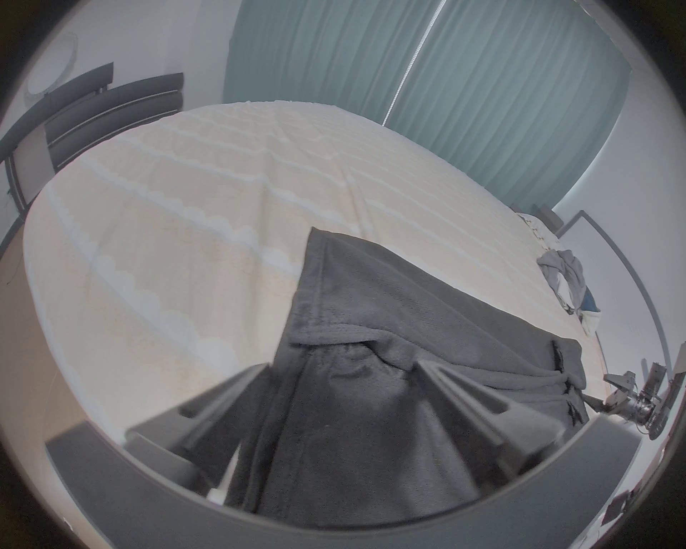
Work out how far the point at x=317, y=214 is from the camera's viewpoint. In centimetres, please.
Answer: Depth: 17.6 cm.
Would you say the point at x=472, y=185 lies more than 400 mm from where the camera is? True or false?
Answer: True
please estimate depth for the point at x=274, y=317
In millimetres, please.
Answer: Close to 108 mm.
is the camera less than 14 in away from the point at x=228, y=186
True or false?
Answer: True
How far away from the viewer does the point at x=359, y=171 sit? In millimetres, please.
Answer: Somewhere near 276 mm.
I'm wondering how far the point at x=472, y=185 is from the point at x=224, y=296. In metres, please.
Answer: About 1.003 m, straight-line.
